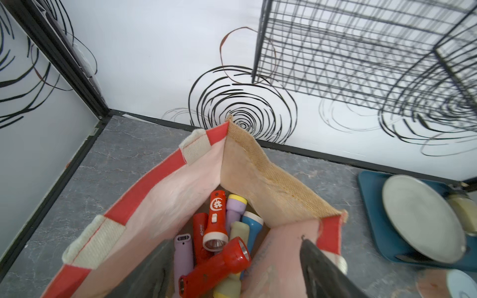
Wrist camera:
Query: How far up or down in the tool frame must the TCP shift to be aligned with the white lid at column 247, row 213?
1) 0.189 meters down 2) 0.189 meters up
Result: 1) 0.189 meters down
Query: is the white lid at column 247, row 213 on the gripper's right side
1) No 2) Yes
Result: 2) Yes
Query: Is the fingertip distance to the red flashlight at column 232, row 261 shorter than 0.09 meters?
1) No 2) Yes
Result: 1) No
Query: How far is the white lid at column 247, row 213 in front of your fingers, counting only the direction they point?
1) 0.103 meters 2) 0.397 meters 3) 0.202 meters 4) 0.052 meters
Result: 3) 0.202 meters
